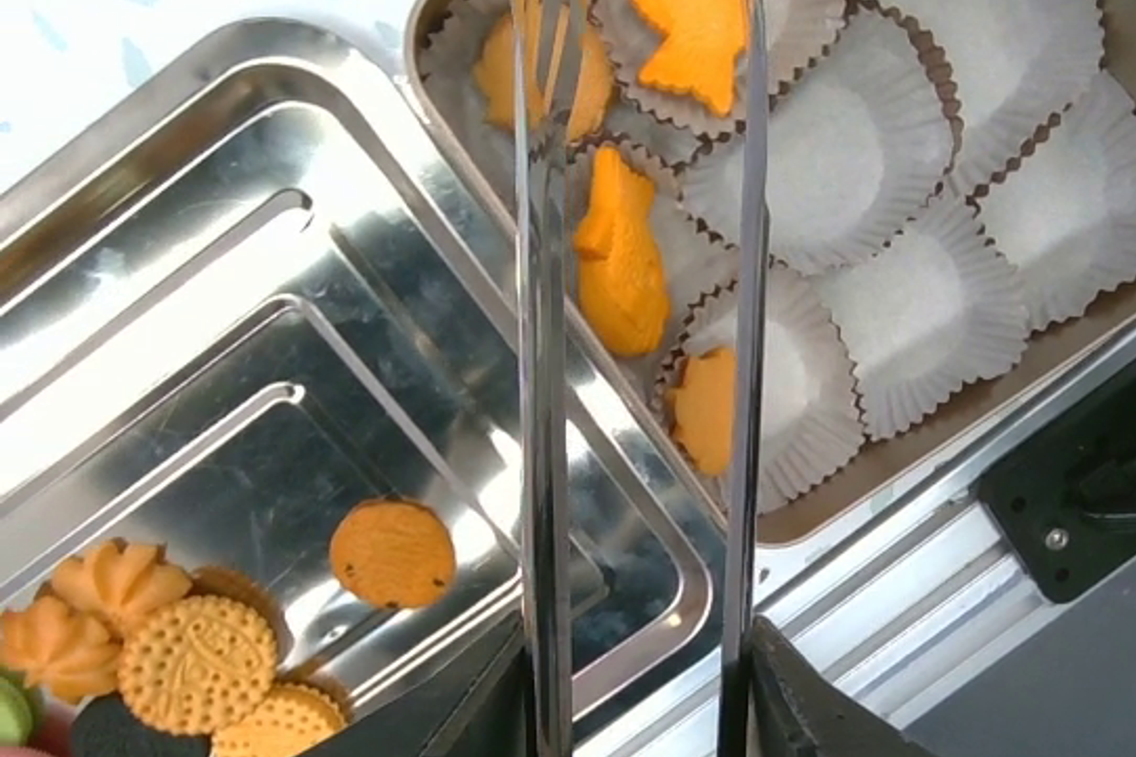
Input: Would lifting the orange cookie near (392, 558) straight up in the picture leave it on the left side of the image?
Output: yes
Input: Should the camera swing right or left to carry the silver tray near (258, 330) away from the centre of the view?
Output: right
